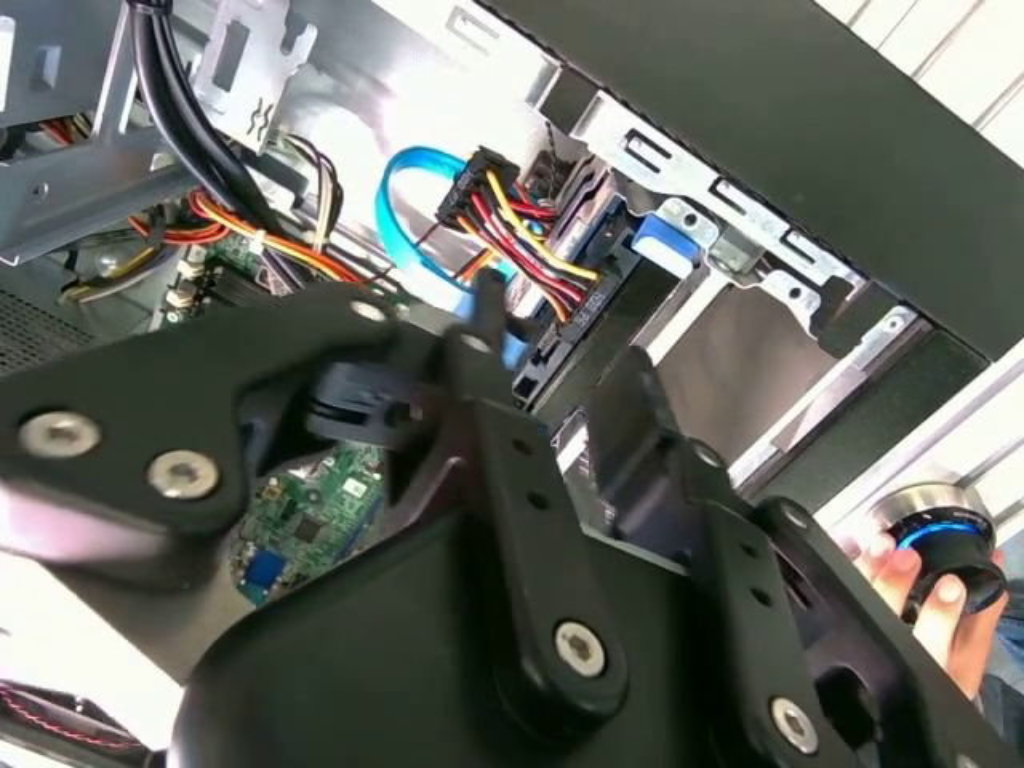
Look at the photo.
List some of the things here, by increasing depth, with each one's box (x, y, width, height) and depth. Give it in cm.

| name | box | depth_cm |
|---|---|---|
| metal drive bracket | [571, 91, 293, 199] | 14.5 |
| black cable bundle | [126, 0, 180, 288] | 18.9 |
| metal drive bracket | [0, 6, 192, 260] | 20.9 |
| metal drive bracket | [194, 0, 123, 152] | 24.9 |
| green circuit board | [206, 235, 55, 42] | 33.3 |
| green circuit board | [230, 443, 152, 162] | 42.4 |

